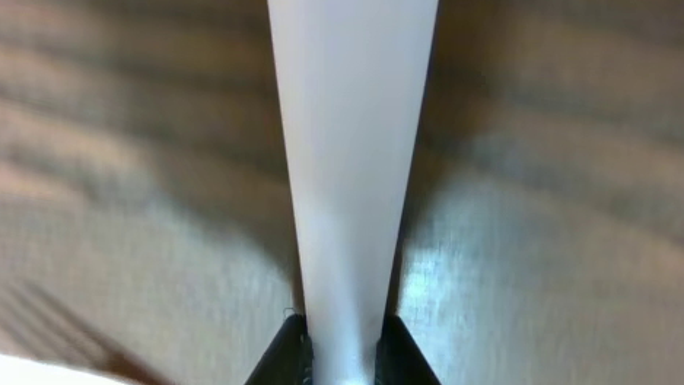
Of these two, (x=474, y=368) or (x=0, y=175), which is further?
(x=474, y=368)

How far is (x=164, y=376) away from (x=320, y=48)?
0.300 feet

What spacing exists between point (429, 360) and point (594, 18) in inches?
3.03

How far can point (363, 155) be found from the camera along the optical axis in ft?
0.252

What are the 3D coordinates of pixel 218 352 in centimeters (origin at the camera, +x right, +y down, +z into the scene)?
(-2.9, 3.7, 11.0)

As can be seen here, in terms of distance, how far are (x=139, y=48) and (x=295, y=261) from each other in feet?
0.154

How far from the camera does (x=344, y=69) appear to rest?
0.228 feet

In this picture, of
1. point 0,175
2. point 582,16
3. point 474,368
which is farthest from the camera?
point 474,368

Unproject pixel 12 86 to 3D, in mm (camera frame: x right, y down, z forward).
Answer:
(-53, -17, 74)

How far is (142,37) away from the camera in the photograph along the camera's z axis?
6.9 cm

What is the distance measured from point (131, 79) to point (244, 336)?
61 millimetres

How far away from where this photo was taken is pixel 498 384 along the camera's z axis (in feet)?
0.366

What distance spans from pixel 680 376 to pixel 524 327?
40 mm

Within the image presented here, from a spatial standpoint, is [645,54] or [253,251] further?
[253,251]

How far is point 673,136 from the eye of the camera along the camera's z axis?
2.91 inches

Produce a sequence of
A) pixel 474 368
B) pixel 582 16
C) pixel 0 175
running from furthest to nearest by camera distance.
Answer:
pixel 474 368, pixel 0 175, pixel 582 16

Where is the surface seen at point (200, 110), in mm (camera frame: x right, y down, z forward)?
(-23, -13, 75)

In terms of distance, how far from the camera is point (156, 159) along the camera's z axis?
81 mm

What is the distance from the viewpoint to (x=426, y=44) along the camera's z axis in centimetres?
6.8

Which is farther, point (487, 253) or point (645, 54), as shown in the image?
point (487, 253)

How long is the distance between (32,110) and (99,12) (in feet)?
0.074

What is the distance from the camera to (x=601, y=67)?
6.8 cm

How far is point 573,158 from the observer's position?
77 mm
